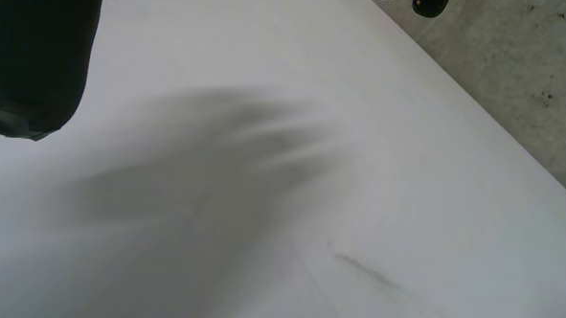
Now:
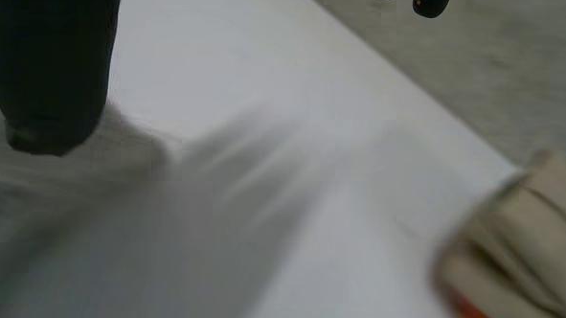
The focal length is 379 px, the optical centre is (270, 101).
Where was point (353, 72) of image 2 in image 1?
[520, 183]
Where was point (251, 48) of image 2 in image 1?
[422, 145]
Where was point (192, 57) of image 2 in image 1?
[374, 155]
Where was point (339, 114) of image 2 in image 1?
[524, 246]
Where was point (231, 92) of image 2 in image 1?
[418, 207]
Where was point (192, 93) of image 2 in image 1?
[383, 206]
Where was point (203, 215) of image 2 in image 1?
out of view
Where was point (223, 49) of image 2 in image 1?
[398, 145]
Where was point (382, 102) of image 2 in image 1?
[560, 230]
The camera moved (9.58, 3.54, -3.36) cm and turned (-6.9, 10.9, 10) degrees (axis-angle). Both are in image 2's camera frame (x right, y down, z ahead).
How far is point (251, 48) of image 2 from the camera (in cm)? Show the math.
Match in image 1: (422, 145)
Lens distortion: small
Corrected for the turn = (422, 145) rotated by (6.9, -10.9, -10) degrees = (344, 79)
Shift in x = 344 − 251 = 93 px
Pixels from centre = 344 − 270 = 74 px
Depth = (focal length × move right − pixels from centre × move ahead) ÷ shift = (379 × 9.58 − 74 × (-3.36)) ÷ 93 = (3630.82 − (-248.64)) ÷ 93 = 3879.46 ÷ 93 = 41.7 cm
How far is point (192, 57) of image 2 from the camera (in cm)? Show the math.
Match in image 1: (374, 155)
Lens distortion: small
Corrected for the turn = (374, 155) rotated by (6.9, -10.9, -10) degrees = (303, 96)
Shift in x = 303 − 192 = 111 px
Pixels from centre = 303 − 270 = 33 px
Depth = (focal length × move right − pixels from centre × move ahead) ÷ shift = (379 × 9.58 − 33 × (-3.36)) ÷ 111 = (3630.82 − (-110.88)) ÷ 111 = 3741.7 ÷ 111 = 33.7 cm
